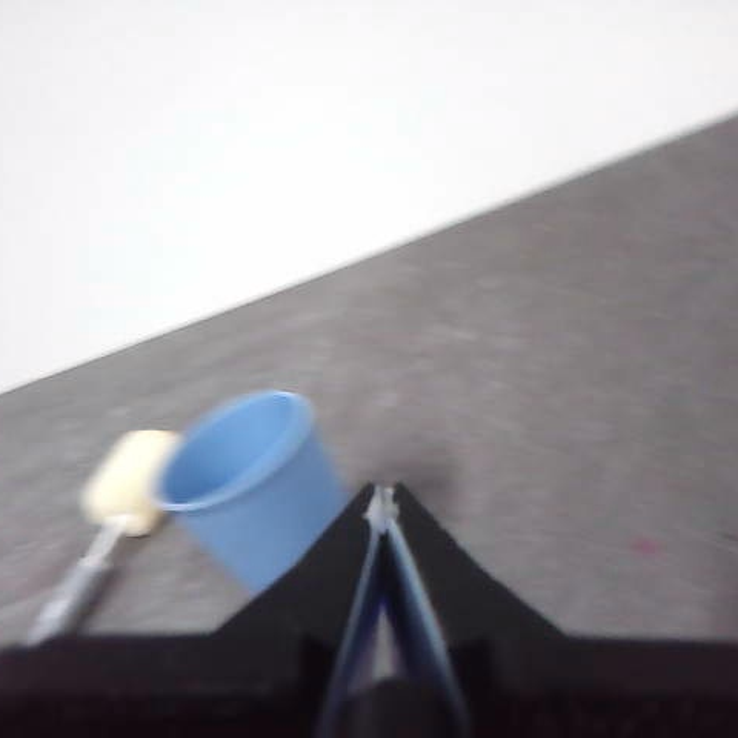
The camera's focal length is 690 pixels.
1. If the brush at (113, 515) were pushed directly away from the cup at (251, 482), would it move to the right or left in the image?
left
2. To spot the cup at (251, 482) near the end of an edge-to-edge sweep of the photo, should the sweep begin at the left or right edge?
right
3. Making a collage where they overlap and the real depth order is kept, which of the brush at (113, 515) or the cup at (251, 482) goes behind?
the brush
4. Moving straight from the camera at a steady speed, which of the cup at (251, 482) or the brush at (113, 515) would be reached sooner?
the cup
